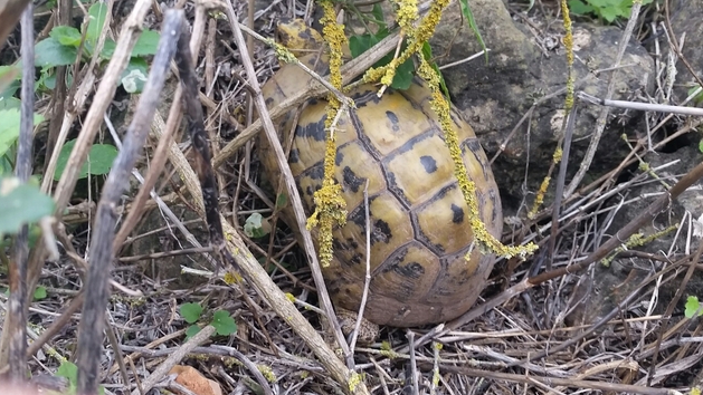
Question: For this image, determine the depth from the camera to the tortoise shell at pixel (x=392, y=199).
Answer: 0.501 m

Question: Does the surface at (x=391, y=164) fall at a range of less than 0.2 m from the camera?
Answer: no

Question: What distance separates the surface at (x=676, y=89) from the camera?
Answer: 0.580 m

